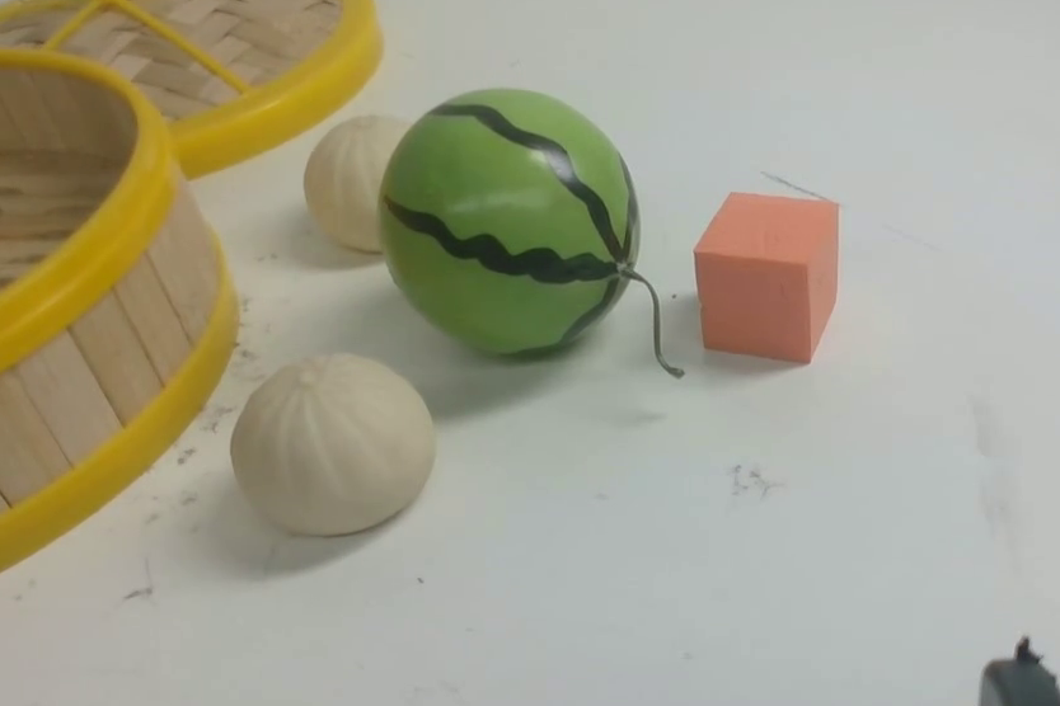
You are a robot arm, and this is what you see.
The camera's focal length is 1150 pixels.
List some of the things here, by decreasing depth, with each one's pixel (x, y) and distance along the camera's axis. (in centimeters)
orange cube block: [767, 267]; 32.6 cm
green toy watermelon: [510, 221]; 31.1 cm

